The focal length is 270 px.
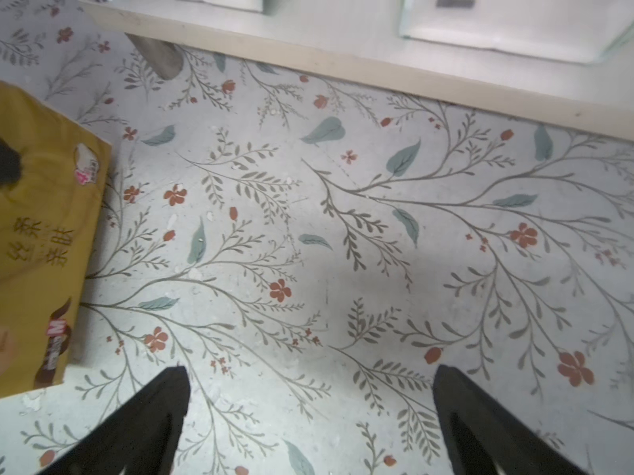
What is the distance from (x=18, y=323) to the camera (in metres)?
0.137

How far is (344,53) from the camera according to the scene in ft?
0.456

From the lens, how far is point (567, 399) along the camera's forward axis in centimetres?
15.9

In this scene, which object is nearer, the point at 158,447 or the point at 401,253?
the point at 158,447

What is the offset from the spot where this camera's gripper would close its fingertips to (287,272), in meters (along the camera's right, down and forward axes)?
(-0.018, -0.027, 0.087)

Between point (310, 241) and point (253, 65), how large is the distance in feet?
0.491

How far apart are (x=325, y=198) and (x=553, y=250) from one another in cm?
15.2

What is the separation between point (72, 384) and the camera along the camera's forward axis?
0.578 feet

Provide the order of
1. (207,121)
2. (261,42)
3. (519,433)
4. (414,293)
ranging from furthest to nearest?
(207,121) > (414,293) > (261,42) > (519,433)

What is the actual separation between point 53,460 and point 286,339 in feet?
0.540

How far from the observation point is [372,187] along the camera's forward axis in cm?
19.2

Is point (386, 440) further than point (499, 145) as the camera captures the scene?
No

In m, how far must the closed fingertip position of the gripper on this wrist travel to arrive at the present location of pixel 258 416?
0.095

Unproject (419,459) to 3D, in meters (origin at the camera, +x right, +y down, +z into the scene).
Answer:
(0.059, 0.120, 0.157)

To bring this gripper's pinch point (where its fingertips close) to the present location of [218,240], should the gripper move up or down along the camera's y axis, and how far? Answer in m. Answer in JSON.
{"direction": "up", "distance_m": 0.047}

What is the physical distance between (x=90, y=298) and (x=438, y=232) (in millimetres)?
250

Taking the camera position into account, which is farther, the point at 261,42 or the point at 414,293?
the point at 414,293

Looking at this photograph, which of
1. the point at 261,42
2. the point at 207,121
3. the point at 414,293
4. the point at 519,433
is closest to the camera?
the point at 519,433

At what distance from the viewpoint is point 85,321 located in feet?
0.605

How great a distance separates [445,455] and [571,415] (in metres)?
0.075

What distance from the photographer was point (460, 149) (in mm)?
194

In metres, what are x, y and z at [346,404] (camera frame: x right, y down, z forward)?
(0.018, 0.095, 0.165)

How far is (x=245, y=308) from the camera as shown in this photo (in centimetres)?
18.0

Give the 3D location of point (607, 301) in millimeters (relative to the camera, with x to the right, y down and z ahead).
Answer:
(178, 37, 168)

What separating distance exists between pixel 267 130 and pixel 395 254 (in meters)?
0.130

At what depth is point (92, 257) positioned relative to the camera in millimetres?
194

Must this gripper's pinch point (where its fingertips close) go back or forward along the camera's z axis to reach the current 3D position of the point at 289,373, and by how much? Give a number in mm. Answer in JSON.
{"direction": "forward", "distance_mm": 74}
